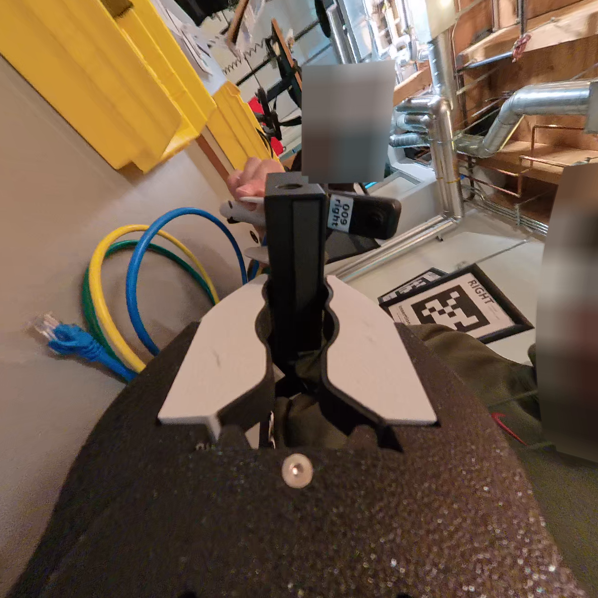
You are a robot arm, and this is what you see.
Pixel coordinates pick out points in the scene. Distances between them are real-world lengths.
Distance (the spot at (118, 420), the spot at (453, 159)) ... 409 cm
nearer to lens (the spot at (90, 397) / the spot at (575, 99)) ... the spot at (90, 397)
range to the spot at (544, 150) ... 291 cm
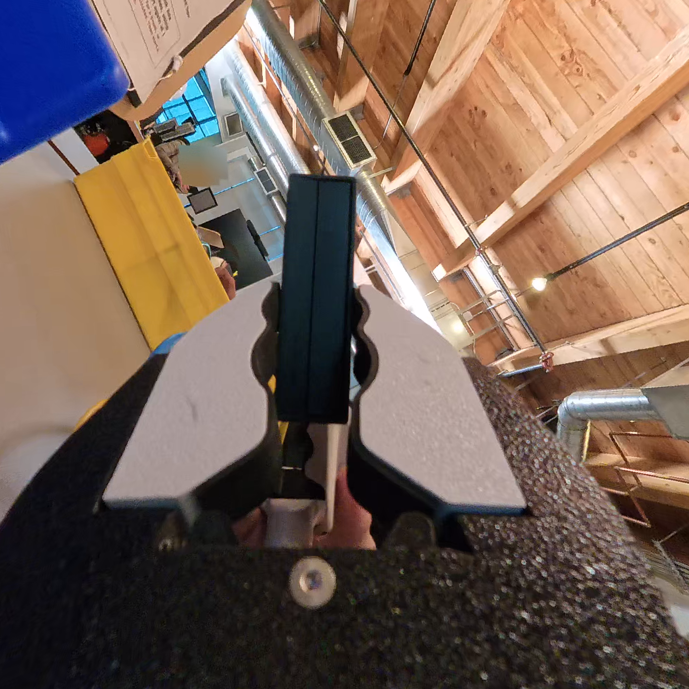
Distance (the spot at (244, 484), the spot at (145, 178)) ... 47 cm
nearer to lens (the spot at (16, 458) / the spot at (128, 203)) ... the spot at (16, 458)
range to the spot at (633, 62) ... 223 cm
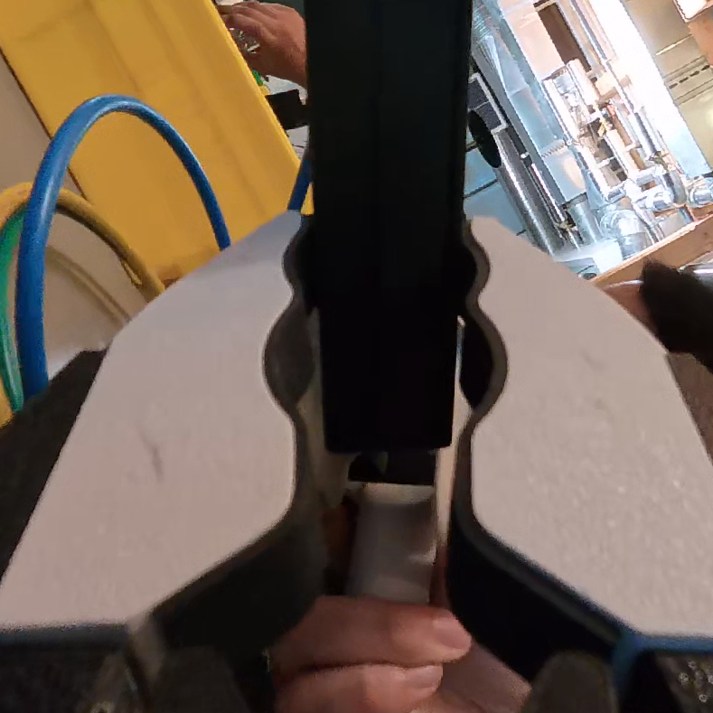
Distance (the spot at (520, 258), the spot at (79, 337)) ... 21 cm
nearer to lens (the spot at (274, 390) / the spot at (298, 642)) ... the spot at (274, 390)
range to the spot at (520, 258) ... 11 cm
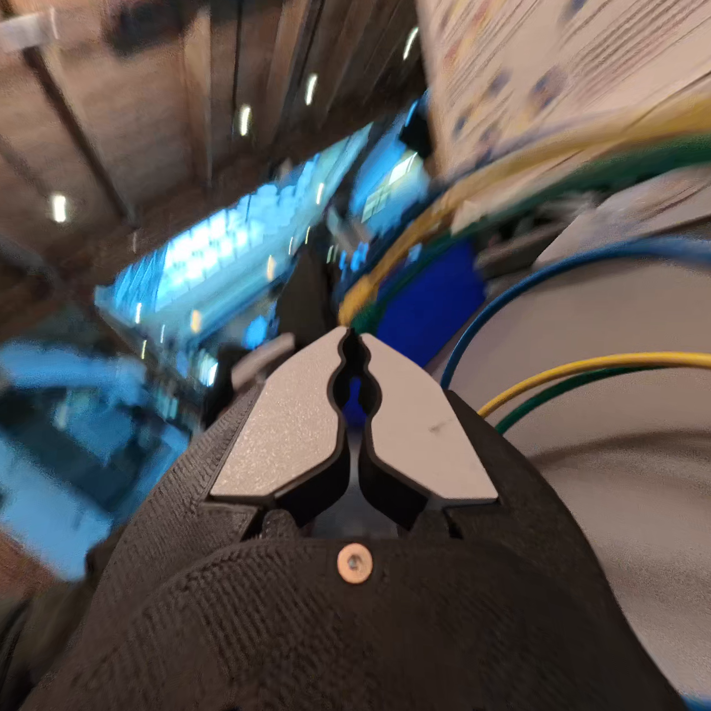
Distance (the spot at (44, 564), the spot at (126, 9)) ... 322 cm
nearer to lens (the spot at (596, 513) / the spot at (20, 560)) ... the spot at (596, 513)
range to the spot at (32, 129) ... 267 cm
